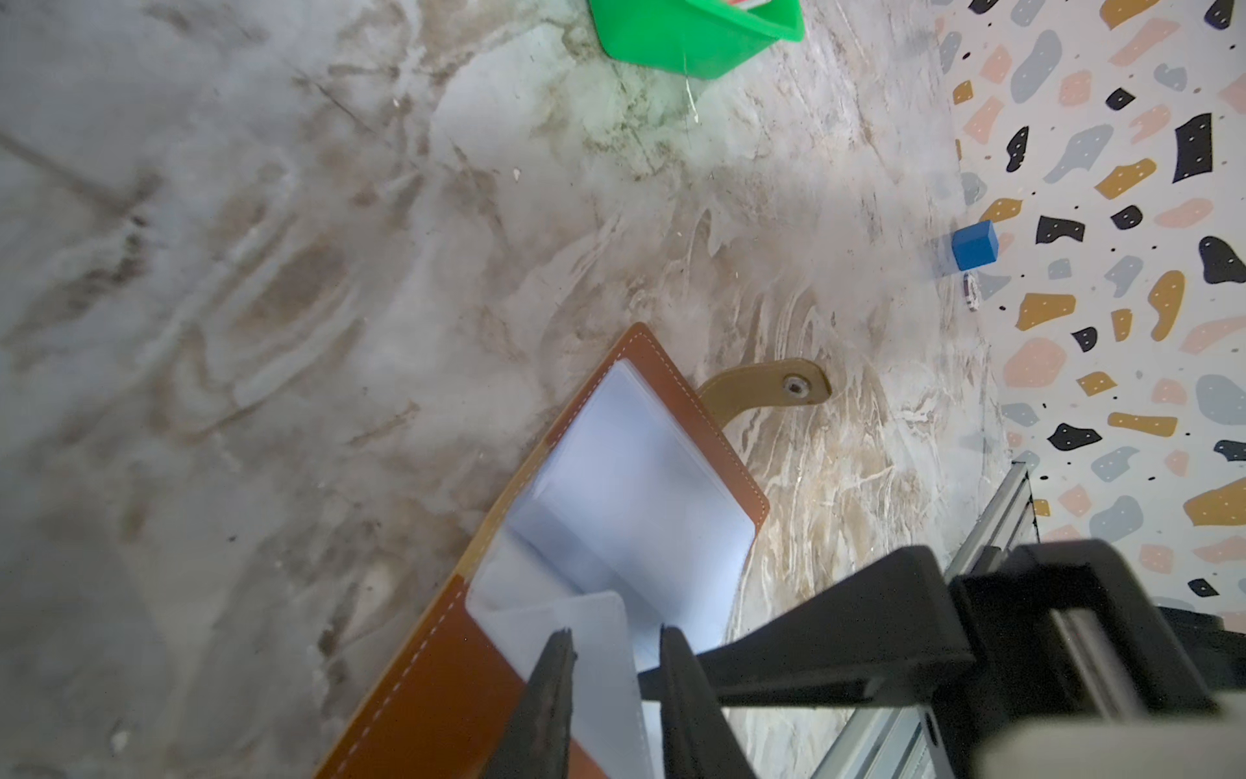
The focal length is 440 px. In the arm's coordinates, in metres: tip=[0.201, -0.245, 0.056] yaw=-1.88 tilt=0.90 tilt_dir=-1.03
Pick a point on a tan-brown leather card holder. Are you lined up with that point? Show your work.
Tan-brown leather card holder: at (433, 689)
Where the gripper would land if it went straight down: (616, 652)
Error right in the picture ≈ -0.025 m
Error up in the picture ≈ -0.013 m
Picture right, in the arm's axes = (cos(yaw), sin(yaw)) = (cos(-1.88), sin(-1.88)) = (-0.304, -0.953)
Picture up, in the arm's axes = (-sin(yaw), cos(yaw)) = (0.953, -0.304)
Move = error right · picture right + error up · picture up = -0.025 · (-0.304, -0.953) + (-0.013) · (0.953, -0.304) = (-0.005, 0.028) m
Target = tip + move = (0.201, -0.245) + (-0.005, 0.028) = (0.196, -0.217) m
Distance to move = √((-0.005)² + 0.028²) = 0.028 m
Lined up (within 0.02 m)? 0.028 ≥ 0.02, so no
